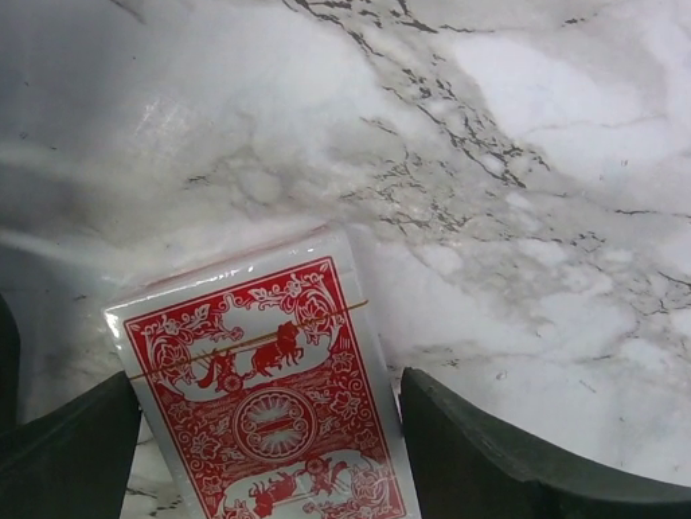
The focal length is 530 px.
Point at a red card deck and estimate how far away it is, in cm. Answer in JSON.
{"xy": [253, 361], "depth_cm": 13.5}
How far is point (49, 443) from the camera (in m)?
0.093
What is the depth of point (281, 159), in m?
0.140
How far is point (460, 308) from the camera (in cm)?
15.5
